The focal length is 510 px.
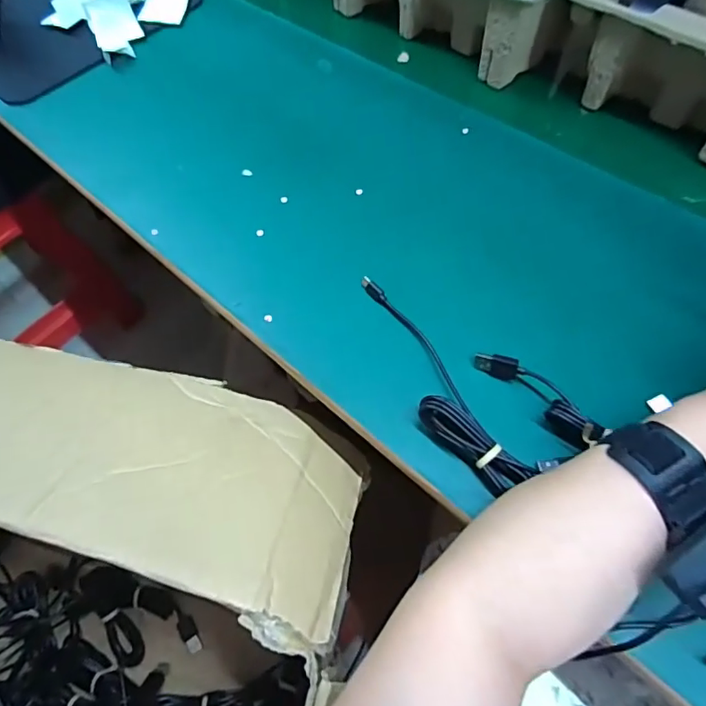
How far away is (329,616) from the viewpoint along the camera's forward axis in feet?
1.077

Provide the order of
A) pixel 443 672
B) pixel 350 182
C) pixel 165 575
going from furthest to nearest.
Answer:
pixel 350 182 > pixel 165 575 > pixel 443 672

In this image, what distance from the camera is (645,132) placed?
0.536 metres

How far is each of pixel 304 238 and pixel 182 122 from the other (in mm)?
220

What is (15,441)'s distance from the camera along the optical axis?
383mm

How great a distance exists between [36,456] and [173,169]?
0.988ft

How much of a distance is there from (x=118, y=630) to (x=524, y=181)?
1.911ft

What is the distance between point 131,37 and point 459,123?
1.387 ft

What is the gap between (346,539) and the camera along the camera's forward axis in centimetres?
38.4

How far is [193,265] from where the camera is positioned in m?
0.440

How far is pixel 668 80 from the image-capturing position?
0.499m

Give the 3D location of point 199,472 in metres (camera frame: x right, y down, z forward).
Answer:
(-0.118, 0.088, 0.388)

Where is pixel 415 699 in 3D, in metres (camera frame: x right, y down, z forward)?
(0.024, 0.142, 0.234)

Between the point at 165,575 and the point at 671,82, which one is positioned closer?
the point at 165,575

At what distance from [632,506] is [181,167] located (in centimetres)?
47.2

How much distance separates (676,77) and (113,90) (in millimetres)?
598

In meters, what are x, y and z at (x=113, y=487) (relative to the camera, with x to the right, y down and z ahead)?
(-0.170, 0.093, 0.356)

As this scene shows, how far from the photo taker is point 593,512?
301mm

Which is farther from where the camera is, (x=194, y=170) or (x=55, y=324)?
(x=55, y=324)

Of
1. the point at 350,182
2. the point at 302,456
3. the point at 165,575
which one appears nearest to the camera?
the point at 165,575

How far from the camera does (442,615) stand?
27.2cm

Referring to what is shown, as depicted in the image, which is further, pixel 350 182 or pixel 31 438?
pixel 350 182

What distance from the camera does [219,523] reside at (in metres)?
0.354
